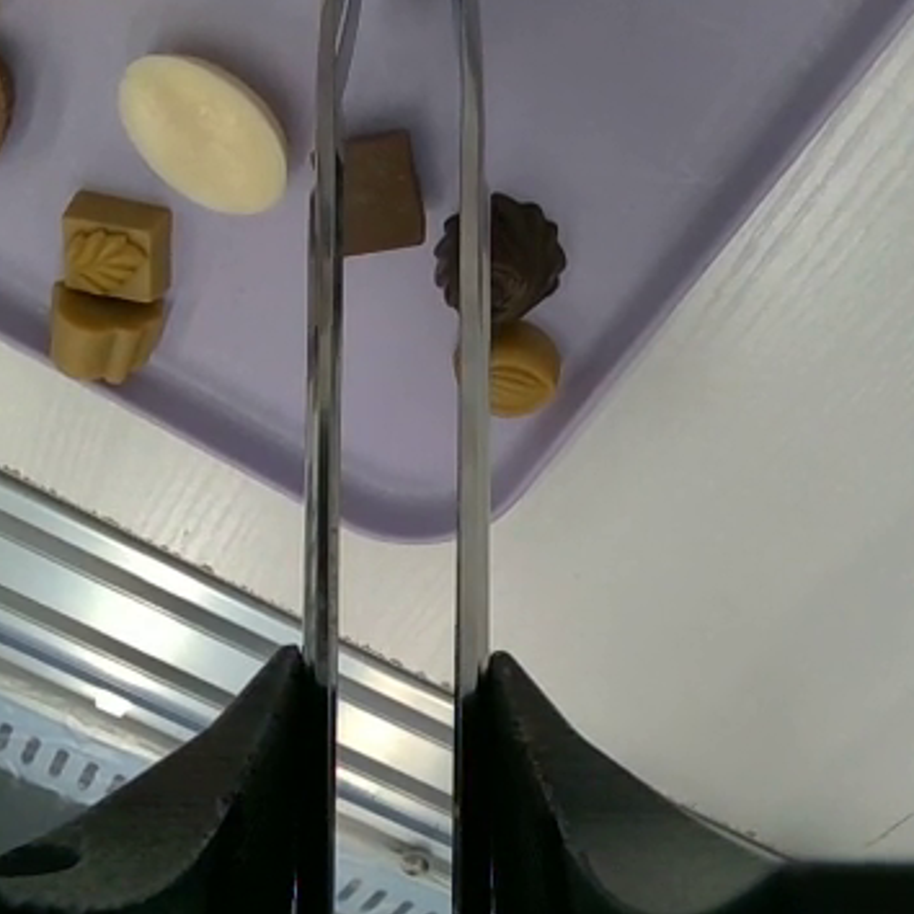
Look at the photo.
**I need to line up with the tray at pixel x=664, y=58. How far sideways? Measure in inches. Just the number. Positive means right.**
+2.1

